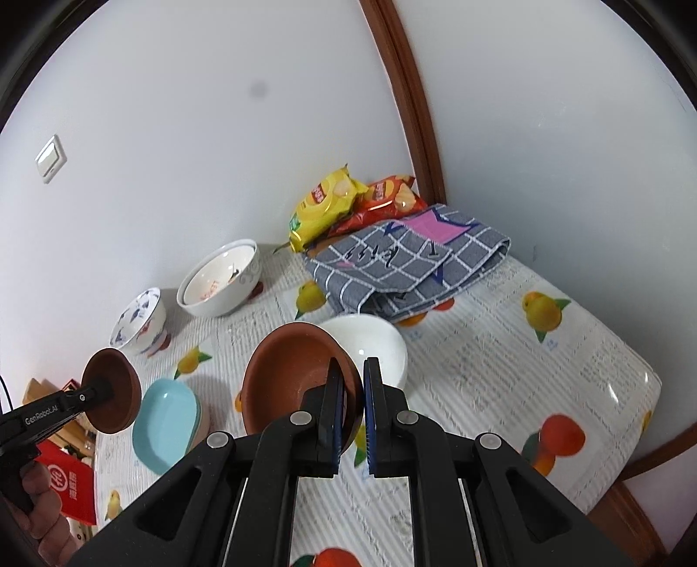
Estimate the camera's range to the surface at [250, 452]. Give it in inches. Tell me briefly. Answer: Estimated at 2.6 inches.
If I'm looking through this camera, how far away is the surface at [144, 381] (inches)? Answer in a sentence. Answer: The surface at [144, 381] sits about 15.9 inches away.
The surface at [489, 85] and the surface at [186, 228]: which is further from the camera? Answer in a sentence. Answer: The surface at [186, 228] is further.
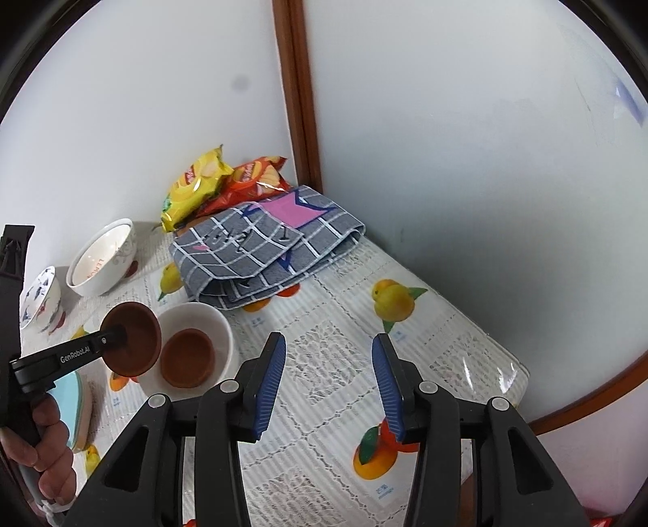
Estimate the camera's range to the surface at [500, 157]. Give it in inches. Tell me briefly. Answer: Estimated at 9.5 inches.
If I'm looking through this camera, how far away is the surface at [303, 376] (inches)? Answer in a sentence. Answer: The surface at [303, 376] sits about 9.9 inches away.
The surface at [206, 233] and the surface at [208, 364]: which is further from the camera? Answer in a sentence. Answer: The surface at [206, 233] is further.
